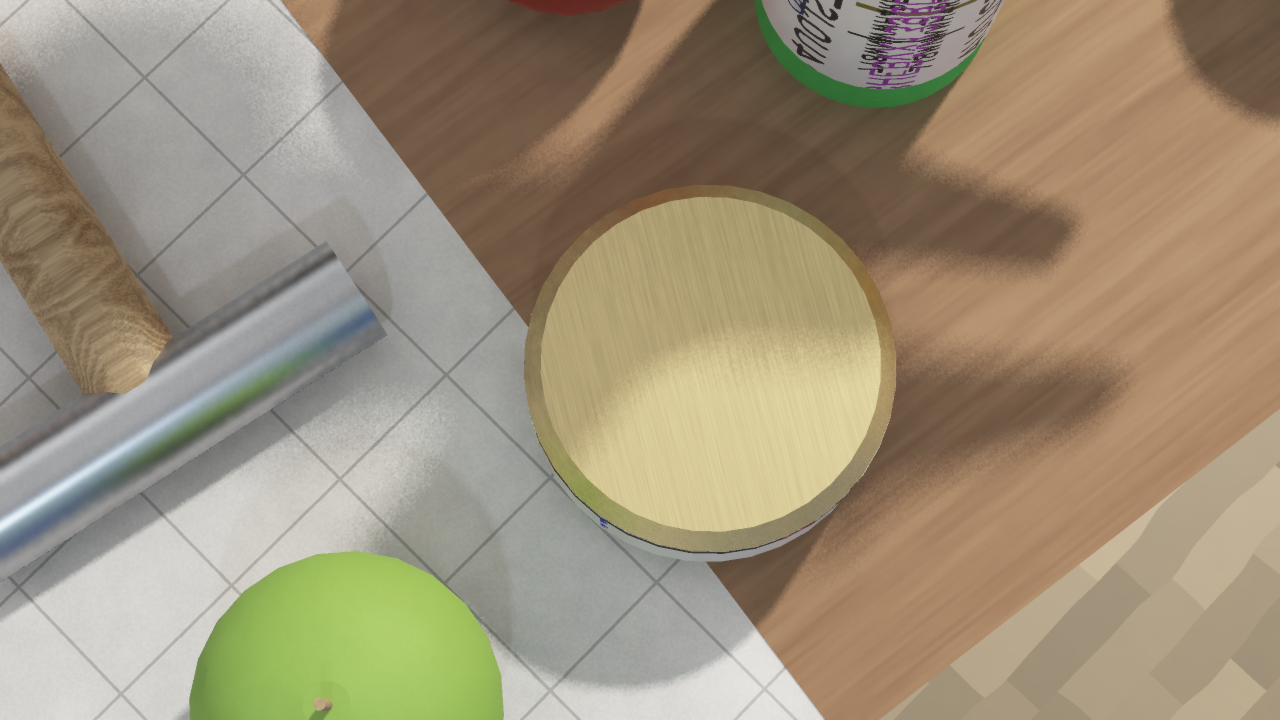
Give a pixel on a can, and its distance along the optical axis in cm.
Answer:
[709,372], 46.0 cm

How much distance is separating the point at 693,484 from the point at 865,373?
0.046 m

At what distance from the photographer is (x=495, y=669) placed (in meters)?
0.446

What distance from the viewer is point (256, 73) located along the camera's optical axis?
51.0 cm

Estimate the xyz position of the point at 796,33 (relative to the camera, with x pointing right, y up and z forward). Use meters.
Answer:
(0.037, 0.077, 0.482)

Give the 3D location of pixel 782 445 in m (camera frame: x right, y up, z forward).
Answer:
(0.032, -0.019, 0.457)

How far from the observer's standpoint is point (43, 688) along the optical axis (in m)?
0.481

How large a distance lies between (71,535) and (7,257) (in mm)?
67

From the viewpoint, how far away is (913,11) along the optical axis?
0.441 metres

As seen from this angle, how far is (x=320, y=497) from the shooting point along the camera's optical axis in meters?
0.490

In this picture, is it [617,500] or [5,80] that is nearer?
[617,500]

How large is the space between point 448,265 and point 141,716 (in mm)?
130

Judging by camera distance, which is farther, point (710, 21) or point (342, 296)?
point (710, 21)

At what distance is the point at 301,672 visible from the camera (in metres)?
0.421

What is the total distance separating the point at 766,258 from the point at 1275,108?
0.467 ft

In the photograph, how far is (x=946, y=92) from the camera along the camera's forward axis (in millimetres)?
509

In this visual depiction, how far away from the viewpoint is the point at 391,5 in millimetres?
513
